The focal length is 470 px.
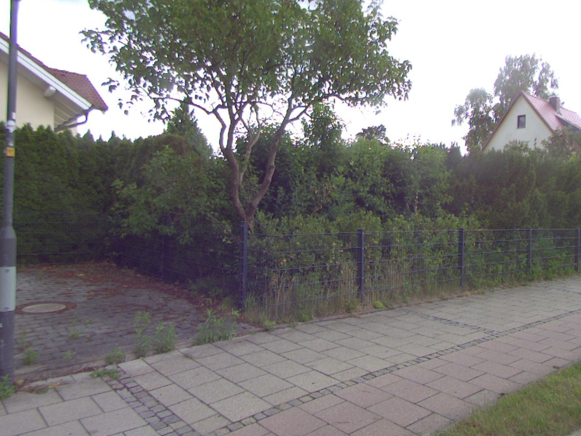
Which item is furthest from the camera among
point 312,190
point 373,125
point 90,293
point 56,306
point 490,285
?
point 373,125

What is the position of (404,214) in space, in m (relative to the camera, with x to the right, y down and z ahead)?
(2.06, -0.06, 8.46)

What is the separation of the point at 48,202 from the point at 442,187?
8214 mm

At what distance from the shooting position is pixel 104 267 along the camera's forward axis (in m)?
9.72

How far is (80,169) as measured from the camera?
34.3ft

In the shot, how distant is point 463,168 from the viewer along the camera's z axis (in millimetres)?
10966

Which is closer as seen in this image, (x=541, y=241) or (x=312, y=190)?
(x=312, y=190)

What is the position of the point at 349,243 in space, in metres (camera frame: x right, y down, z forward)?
(0.89, 0.37, 7.17)

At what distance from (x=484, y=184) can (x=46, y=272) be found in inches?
364

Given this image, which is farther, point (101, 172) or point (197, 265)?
point (101, 172)

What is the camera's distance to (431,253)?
8173mm

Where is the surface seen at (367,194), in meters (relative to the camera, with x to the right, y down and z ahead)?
(1.45, -0.42, 8.92)

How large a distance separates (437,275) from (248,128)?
4043 mm

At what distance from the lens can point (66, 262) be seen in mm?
10117

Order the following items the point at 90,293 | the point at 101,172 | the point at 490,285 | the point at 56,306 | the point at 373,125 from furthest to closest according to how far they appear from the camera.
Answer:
the point at 373,125
the point at 101,172
the point at 490,285
the point at 90,293
the point at 56,306

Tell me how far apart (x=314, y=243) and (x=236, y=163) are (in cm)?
191

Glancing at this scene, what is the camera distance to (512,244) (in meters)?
9.40

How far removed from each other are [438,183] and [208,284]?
18.3 ft

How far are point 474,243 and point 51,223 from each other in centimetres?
871

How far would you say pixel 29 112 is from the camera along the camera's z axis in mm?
14212

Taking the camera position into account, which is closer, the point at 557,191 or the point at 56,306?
the point at 56,306

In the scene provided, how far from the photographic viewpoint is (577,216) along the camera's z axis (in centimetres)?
1175

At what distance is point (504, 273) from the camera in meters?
9.01
